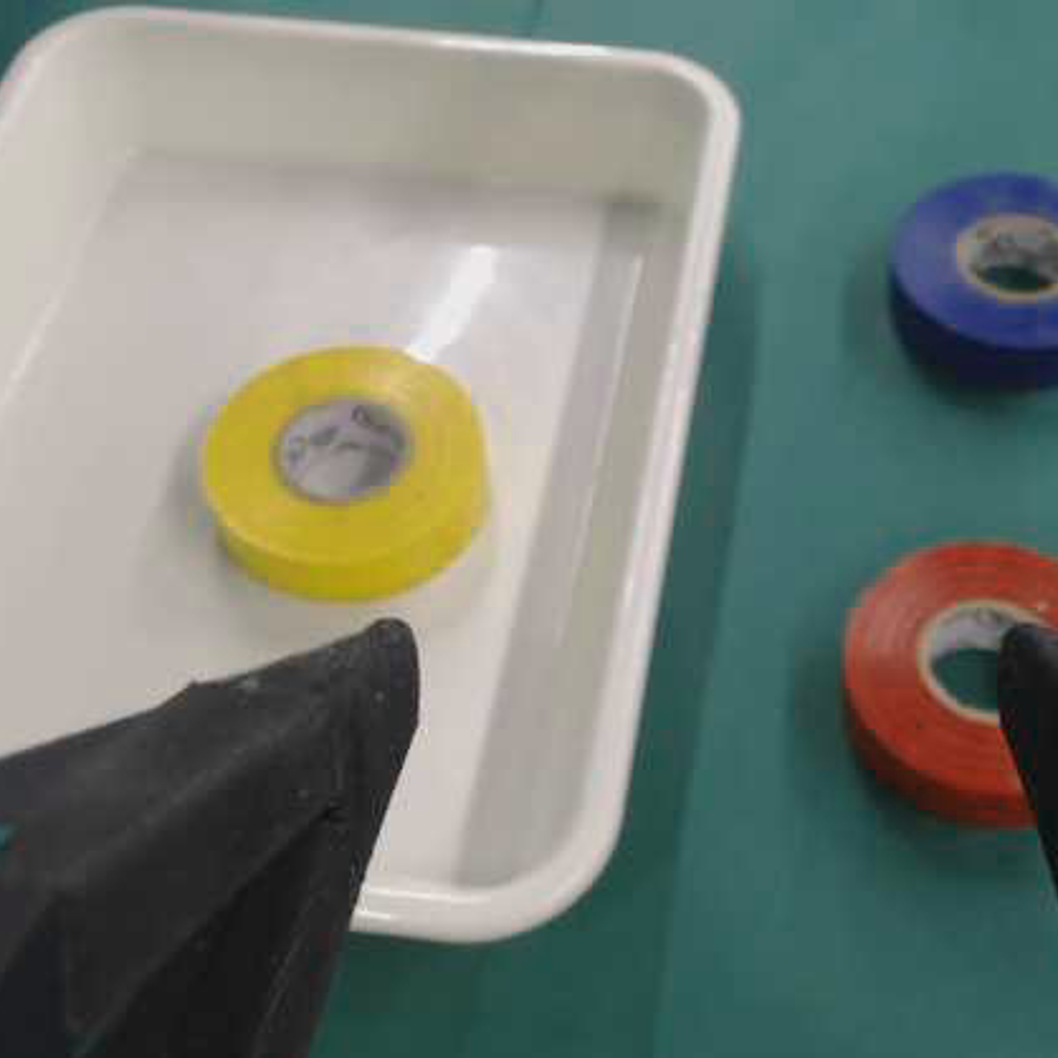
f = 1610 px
The yellow roll has a width of 73 millimeters.
Straight-line distance, the case at pixel column 110, row 332 to the yellow roll at pixel column 449, row 456: 132 millimeters.
From the viewpoint of this photo, the yellow roll is 427 millimeters away.
The camera is separated from the case by 485 millimeters.
